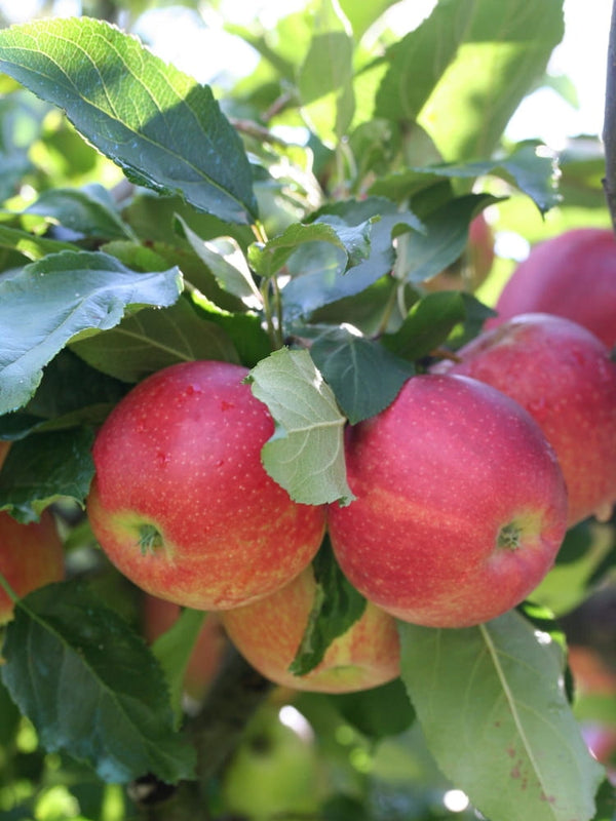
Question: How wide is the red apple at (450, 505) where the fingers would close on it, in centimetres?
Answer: 7.4

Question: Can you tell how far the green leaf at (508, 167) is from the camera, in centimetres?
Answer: 48.5

